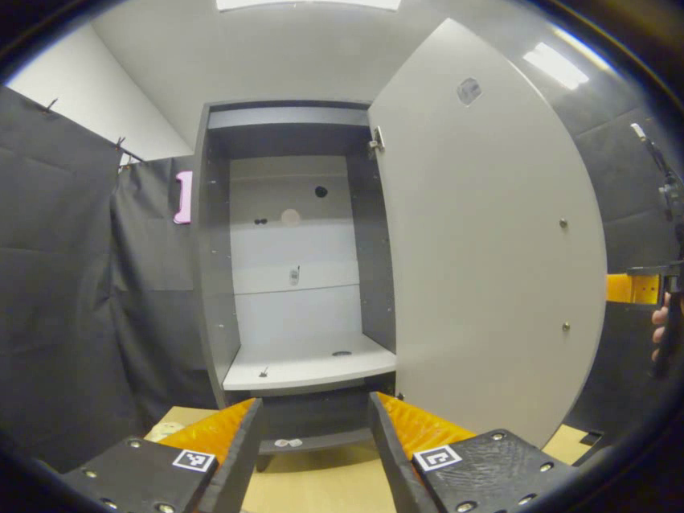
The depth of the spot at (108,185) exceeds that of the spot at (358,412) by 33.0 centimetres.
The Euclidean distance from the spot at (473,373) to the spot at (184,292) measures 109.0 centimetres.
The direct distance between the spot at (437,149) and the spot at (108,185) works out to 150.5 centimetres.
Looking at the spot at (473,373) and the spot at (184,292), the one further back is the spot at (184,292).
In camera coordinates, the spot at (165,353) has a depth of 87.6 centimetres.
In camera coordinates, the spot at (437,149) has a depth of 35.1 centimetres.
From where the picture was taken, the spot at (161,188) is about 104.4 centimetres away.
